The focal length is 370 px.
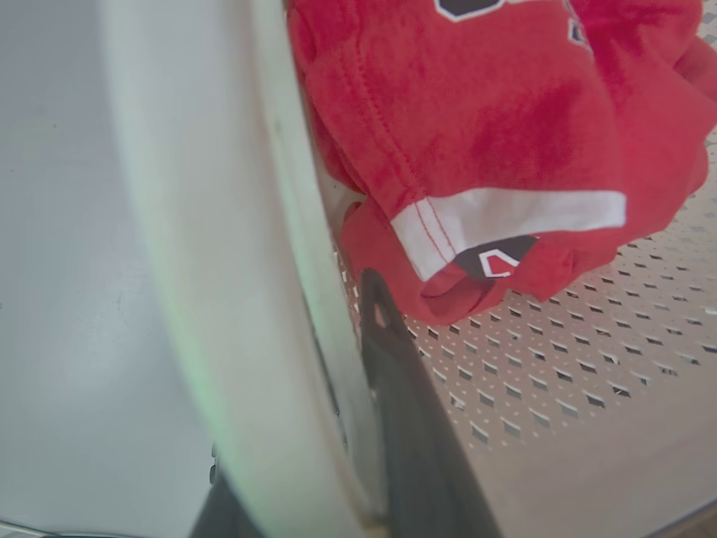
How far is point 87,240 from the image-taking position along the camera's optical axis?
0.419 metres

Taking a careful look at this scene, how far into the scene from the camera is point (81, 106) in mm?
381

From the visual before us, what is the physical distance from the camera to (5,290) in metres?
0.425

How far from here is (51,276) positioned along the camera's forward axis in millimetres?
428

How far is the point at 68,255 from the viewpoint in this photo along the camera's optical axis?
423 mm

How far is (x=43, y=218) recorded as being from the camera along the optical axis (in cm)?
40.9

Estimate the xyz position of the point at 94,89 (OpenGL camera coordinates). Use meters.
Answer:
(-0.286, 0.195, -0.379)

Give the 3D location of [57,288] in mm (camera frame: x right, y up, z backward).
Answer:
(-364, -23, -431)

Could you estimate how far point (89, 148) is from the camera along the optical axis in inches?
15.47

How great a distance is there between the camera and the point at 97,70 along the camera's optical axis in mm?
375

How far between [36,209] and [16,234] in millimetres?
41

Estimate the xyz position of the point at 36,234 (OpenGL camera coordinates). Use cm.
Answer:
(-37.7, 4.0, -41.3)

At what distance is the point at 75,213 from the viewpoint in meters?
0.411
